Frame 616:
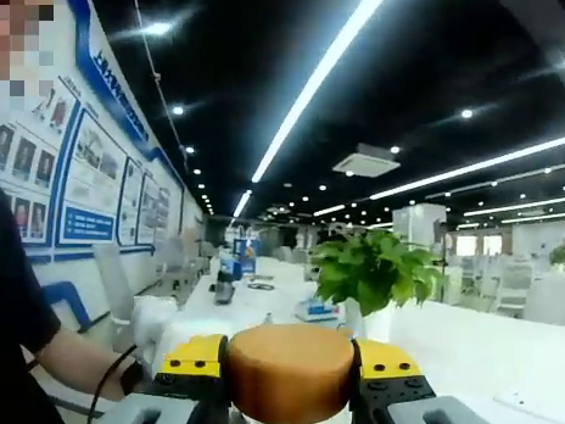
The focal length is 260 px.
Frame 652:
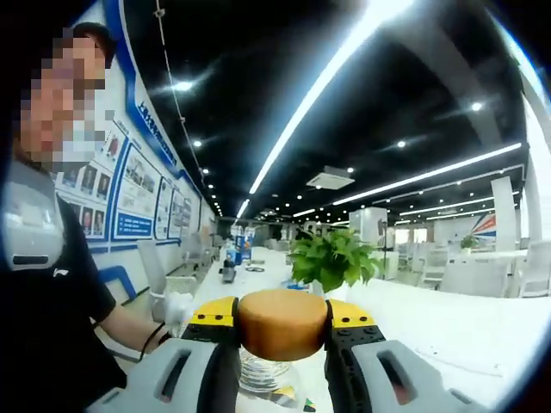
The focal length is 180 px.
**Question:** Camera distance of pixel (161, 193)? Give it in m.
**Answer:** 2.64

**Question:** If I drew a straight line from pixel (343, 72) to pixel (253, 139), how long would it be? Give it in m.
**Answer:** 1.97

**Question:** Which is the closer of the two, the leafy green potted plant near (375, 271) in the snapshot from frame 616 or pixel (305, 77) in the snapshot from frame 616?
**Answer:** leafy green potted plant near (375, 271) in the snapshot from frame 616

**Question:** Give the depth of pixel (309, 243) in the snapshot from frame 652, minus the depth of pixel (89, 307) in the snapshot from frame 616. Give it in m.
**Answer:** -1.01

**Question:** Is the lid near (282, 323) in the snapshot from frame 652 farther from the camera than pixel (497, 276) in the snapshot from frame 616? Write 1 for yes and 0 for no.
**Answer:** 0

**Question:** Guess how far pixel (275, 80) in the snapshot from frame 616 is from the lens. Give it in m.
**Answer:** 2.61

